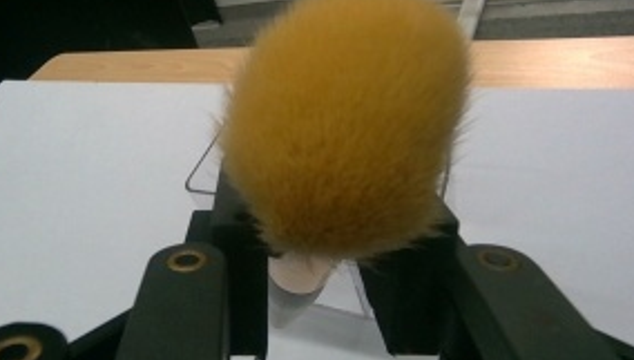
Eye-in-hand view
[request] Work out which of pixel column 143, row 88 and pixel column 367, row 180 is closer to the camera.
[reply] Pixel column 367, row 180 is closest.
[request] Depth estimate for pixel column 577, row 10, please. Use inches.
[reply] It's 62.3 inches away.
[request] Order pixel column 16, row 231 and pixel column 490, row 327 by distance to the camera: which is closest?
[reply] Going with pixel column 490, row 327.
[request] Estimate the camera's range to pixel column 173, row 195. Use inches.
[reply] 15.9 inches from the camera.
[request] I'd like to know the distance between pixel column 237, row 5 and pixel column 173, row 195. Use inches.
[reply] Just about 70.5 inches.
[request] the depth at pixel column 237, row 5? Use inches.
[reply] 79.3 inches or so.
